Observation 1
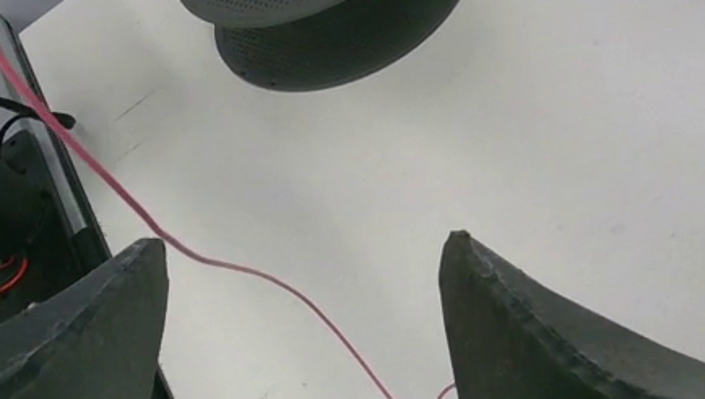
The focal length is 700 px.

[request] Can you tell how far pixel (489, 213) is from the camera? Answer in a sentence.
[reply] Pixel (489, 213) has a depth from the camera of 363 mm.
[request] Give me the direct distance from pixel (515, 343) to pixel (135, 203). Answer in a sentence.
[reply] The distance from pixel (515, 343) to pixel (135, 203) is 392 mm.
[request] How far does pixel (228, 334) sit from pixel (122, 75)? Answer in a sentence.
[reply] Pixel (122, 75) and pixel (228, 334) sit about 263 mm from each other.
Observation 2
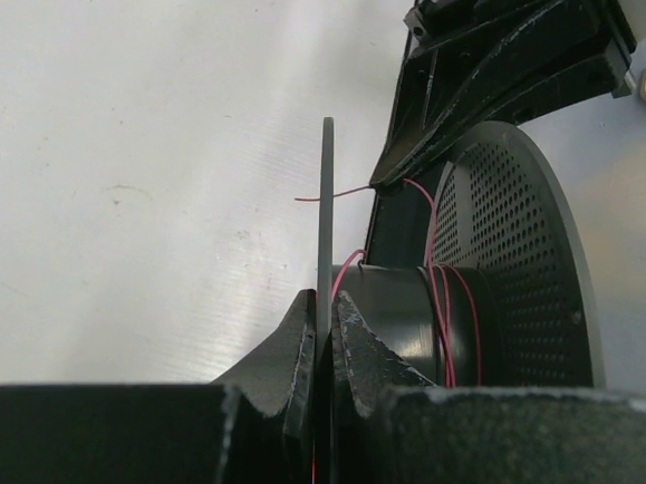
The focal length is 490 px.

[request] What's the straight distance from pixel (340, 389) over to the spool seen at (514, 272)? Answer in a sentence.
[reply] The 3D distance between pixel (340, 389) and the spool seen at (514, 272) comes to 101 mm.
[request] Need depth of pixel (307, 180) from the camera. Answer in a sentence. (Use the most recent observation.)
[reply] Relative to the camera, pixel (307, 180) sits at a depth of 494 mm.
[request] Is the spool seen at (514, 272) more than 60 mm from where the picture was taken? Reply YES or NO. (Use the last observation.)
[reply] YES
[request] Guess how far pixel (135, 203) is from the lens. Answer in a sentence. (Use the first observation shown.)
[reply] Looking through the camera, pixel (135, 203) is about 453 mm away.
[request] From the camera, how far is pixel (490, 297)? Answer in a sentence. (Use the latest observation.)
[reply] In camera coordinates, pixel (490, 297) has a depth of 173 mm.
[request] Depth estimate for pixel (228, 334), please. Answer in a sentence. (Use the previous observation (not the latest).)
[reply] The depth of pixel (228, 334) is 379 mm.
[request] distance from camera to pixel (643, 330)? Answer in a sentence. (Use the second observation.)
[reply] The z-distance from the camera to pixel (643, 330) is 527 mm.
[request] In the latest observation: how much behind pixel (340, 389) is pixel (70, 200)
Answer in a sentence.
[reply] Measured from the camera, pixel (70, 200) sits behind pixel (340, 389) by 351 mm.
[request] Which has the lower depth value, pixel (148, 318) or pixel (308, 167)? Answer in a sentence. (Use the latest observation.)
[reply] Out of pixel (148, 318) and pixel (308, 167), closest to the camera is pixel (148, 318).
